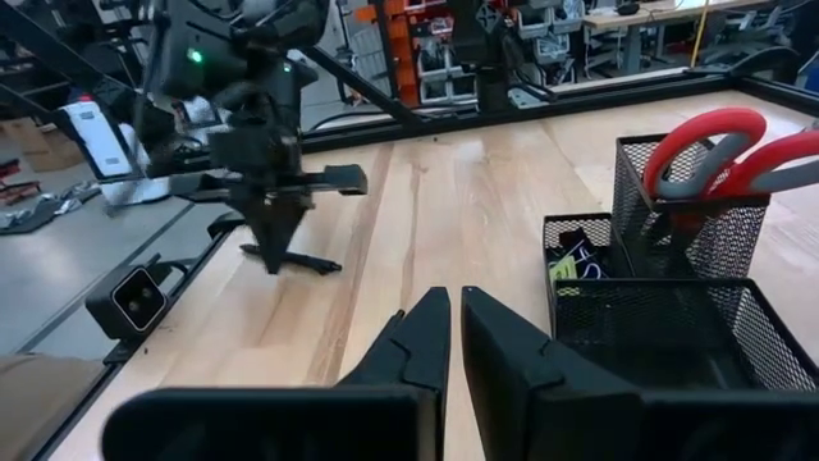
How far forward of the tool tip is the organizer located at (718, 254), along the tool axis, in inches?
About 4 in
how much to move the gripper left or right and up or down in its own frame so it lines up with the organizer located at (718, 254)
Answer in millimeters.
Right: 157 mm and down: 34 mm
